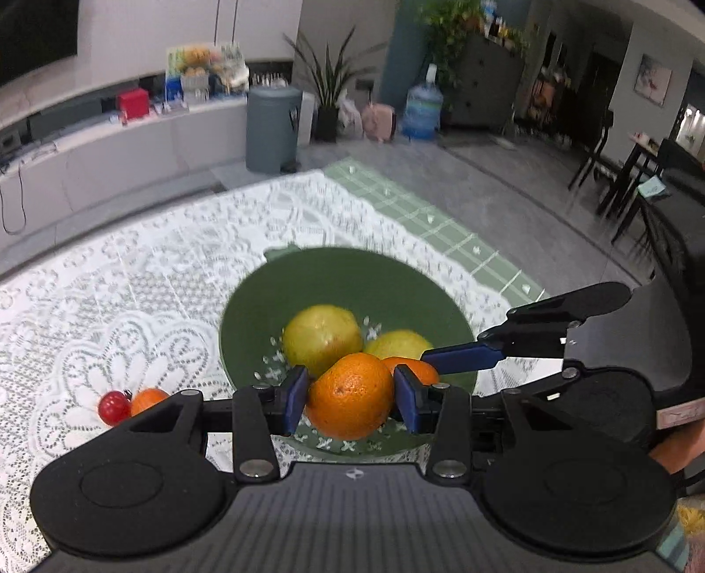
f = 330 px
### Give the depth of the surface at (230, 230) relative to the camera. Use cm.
42.7cm

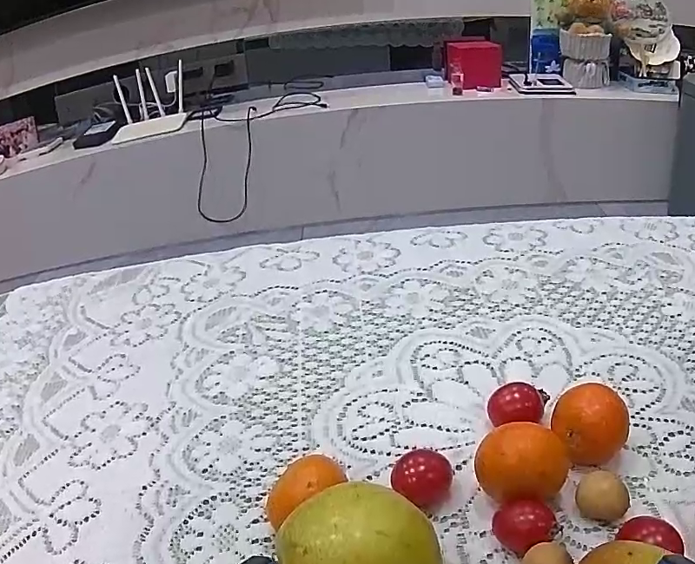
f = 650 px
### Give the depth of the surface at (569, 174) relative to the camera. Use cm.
163.7cm

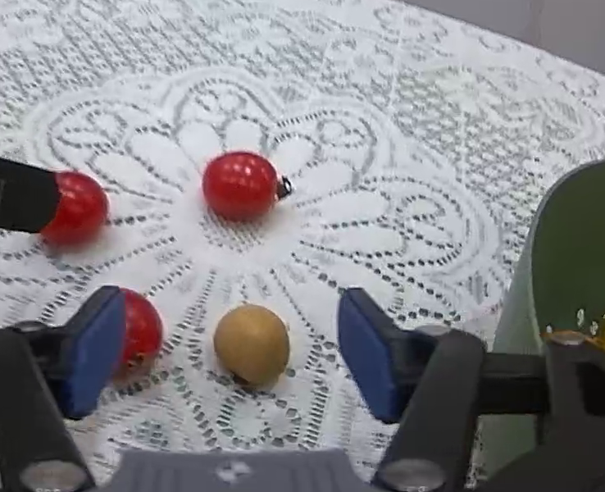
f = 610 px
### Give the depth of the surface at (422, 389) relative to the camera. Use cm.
8.2cm

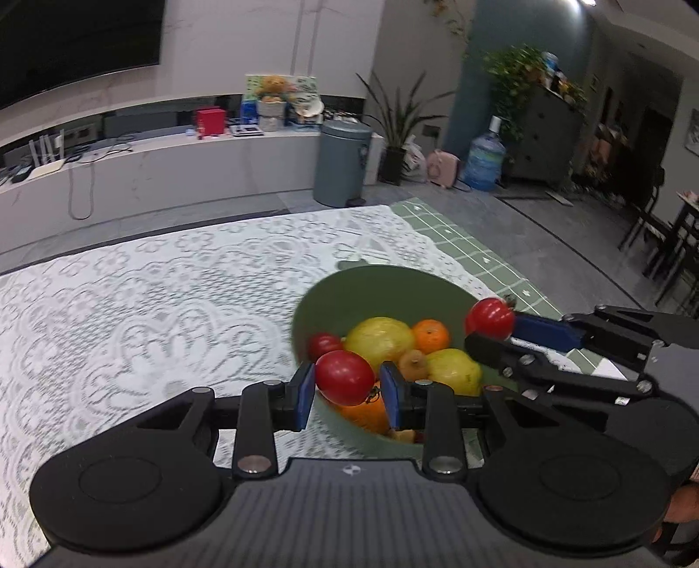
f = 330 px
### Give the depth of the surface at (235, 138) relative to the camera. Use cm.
130.6cm

